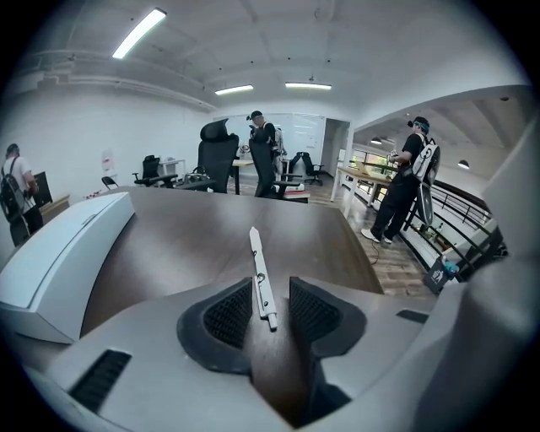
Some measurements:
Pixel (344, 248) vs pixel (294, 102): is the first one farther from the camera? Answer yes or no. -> No
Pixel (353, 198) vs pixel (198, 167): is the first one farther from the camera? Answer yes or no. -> Yes
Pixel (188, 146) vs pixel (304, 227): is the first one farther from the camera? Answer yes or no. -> Yes
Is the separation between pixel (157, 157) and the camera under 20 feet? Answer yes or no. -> Yes
